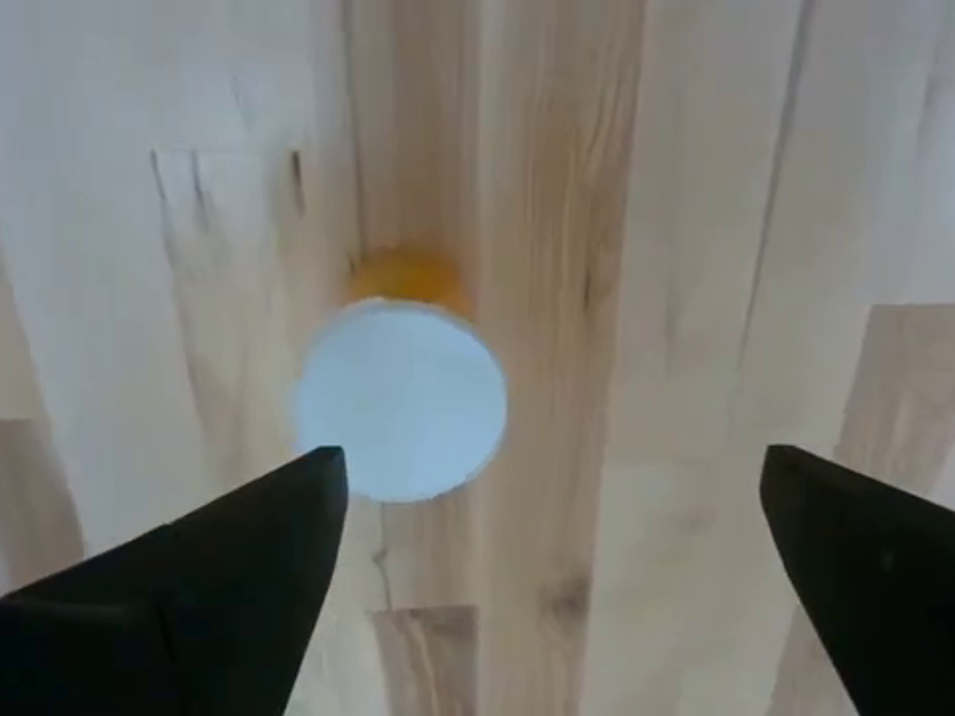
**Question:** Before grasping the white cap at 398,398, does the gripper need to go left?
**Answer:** Yes

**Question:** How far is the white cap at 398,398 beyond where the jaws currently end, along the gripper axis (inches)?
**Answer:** 1.0 inches along the approach axis.

